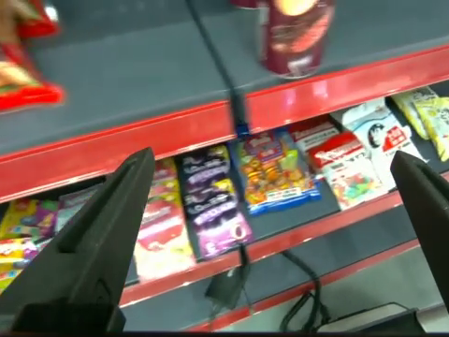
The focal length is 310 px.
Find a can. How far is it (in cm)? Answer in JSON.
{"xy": [295, 20], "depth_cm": 25.6}
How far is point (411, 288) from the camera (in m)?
1.078
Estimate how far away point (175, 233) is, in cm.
62.1
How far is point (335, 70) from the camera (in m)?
0.313
